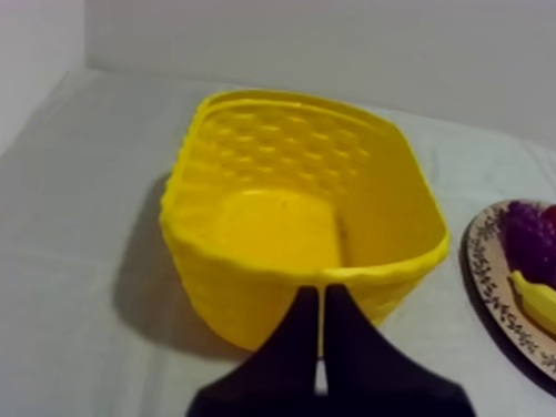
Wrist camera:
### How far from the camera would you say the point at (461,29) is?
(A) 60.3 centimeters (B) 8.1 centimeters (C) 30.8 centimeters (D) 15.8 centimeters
A

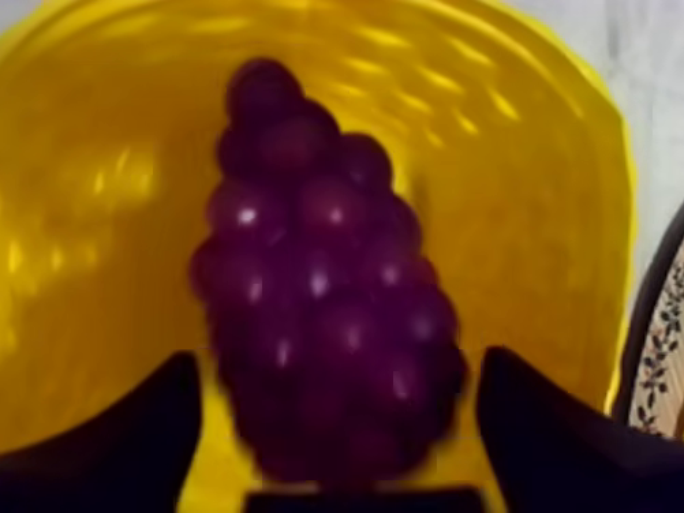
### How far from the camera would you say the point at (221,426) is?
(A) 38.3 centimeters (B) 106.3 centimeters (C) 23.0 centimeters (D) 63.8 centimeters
C

